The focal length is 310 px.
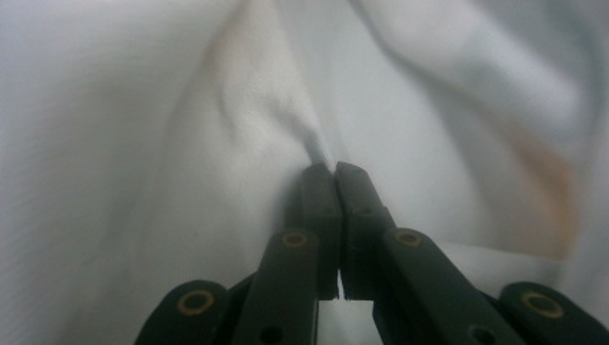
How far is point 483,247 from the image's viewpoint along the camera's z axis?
0.135m

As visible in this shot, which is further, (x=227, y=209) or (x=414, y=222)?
(x=414, y=222)

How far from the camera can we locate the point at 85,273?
9.0cm

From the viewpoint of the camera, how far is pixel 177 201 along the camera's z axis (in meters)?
0.098

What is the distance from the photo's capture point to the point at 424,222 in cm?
12.9

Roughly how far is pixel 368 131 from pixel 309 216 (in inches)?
2.22

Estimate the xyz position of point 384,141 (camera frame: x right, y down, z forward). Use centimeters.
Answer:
(3.2, -1.2, 12.4)

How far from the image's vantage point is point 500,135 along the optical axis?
0.133 m

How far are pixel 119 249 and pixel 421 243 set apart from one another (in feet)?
0.285

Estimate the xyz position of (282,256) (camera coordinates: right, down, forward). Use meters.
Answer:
(-0.005, 0.018, 0.067)

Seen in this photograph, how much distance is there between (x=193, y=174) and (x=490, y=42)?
0.427ft

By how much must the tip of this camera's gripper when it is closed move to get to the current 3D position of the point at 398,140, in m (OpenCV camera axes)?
(0.029, -0.019, 0.014)

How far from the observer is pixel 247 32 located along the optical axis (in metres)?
0.107

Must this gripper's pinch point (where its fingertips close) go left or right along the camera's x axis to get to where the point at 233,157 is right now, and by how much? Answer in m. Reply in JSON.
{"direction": "left", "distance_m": 0.031}

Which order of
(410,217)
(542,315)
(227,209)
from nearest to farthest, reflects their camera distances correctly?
(542,315)
(227,209)
(410,217)

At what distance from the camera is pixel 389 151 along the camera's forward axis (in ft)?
0.410

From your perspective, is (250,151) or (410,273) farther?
(250,151)

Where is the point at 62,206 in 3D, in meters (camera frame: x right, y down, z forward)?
(-0.069, 0.010, 0.089)

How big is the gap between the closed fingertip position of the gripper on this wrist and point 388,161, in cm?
3.0

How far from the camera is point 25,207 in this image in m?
0.085

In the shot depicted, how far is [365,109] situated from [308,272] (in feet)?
0.257

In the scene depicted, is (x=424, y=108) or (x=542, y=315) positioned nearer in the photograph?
(x=542, y=315)

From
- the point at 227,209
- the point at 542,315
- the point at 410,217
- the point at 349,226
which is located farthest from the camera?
the point at 410,217

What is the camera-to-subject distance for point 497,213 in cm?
13.5

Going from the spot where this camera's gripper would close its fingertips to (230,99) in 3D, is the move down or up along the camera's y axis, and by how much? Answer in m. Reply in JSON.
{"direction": "up", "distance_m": 0.030}

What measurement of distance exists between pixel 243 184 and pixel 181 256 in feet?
0.095

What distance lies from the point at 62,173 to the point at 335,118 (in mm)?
88
